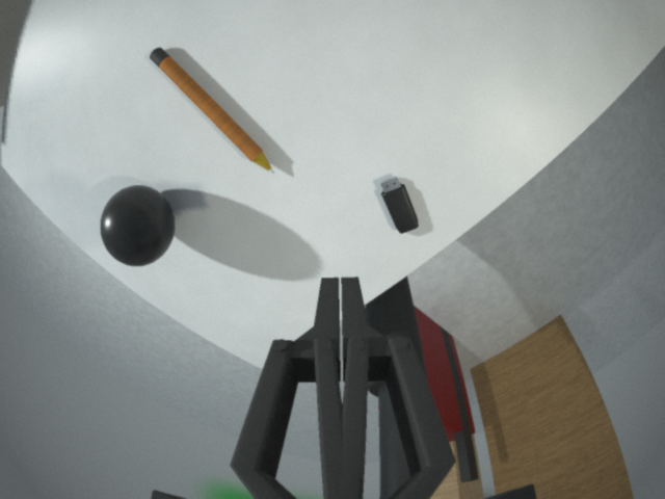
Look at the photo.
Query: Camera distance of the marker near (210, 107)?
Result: approximately 17cm
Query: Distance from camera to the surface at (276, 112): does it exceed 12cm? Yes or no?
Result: yes
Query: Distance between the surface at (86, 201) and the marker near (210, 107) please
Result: approximately 21cm
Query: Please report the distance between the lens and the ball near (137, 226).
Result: approximately 18cm
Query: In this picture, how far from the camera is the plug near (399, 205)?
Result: approximately 21cm
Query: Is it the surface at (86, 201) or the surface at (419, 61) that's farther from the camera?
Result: the surface at (86, 201)
